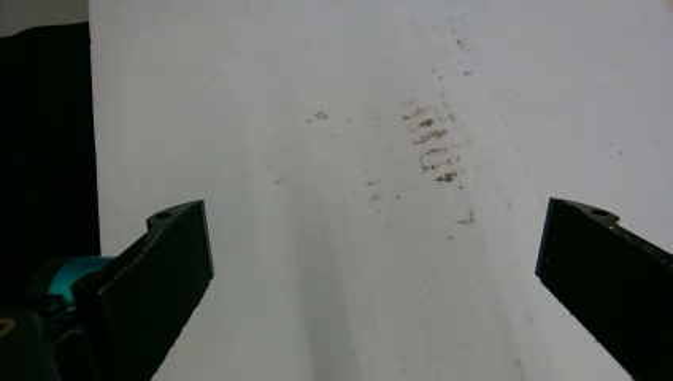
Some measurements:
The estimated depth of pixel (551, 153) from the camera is 25.9 cm.
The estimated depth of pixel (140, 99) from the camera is 26.0 cm.
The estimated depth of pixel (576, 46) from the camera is 29.3 cm.
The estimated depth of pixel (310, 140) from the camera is 25.4 cm.
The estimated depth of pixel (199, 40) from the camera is 28.0 cm.
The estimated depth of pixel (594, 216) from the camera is 7.9 cm.
